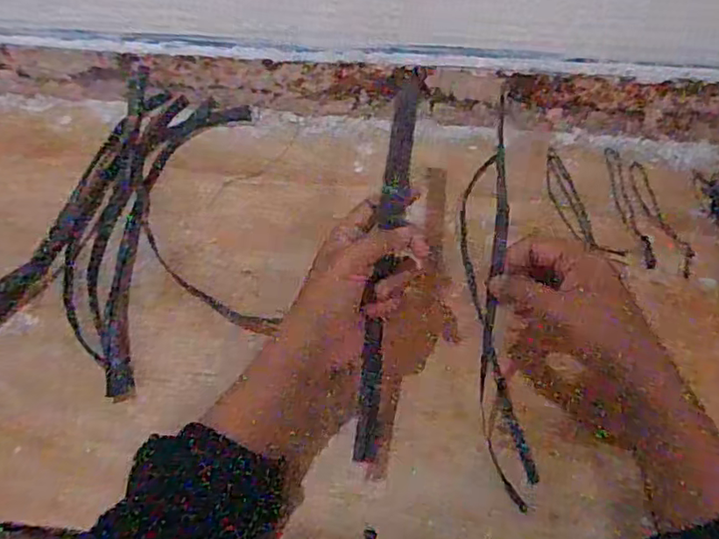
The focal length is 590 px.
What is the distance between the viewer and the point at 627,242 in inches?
18.36

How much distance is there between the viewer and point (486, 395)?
0.418 m

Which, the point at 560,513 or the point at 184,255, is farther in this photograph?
the point at 184,255

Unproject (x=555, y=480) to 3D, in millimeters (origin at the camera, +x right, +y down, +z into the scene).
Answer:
(132, 143, 390)

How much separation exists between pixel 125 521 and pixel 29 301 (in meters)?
0.203

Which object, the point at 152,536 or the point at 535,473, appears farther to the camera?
the point at 535,473

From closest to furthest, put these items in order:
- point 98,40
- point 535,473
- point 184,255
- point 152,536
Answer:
1. point 152,536
2. point 535,473
3. point 184,255
4. point 98,40

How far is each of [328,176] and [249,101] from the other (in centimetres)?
11.1

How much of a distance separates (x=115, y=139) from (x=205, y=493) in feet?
1.064

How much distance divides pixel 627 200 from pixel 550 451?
0.738ft

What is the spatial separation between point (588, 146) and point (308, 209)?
0.835 ft

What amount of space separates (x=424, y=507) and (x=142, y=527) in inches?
6.97

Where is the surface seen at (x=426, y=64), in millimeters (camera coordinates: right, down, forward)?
(58, -176, 501)

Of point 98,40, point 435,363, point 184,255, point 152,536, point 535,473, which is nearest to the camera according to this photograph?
point 152,536

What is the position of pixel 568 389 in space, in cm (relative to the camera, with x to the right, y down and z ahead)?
(14.9, 8.6, 41.1)

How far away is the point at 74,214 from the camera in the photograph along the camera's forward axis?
0.498 meters

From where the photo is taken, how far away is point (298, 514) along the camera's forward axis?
1.257 ft

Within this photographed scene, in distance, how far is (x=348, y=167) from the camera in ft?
1.717

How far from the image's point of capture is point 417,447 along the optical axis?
15.96 inches

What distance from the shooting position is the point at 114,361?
44.0 centimetres

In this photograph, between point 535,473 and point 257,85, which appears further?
point 257,85

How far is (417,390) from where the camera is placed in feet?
1.394

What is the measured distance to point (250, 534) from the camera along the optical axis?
37.3 centimetres
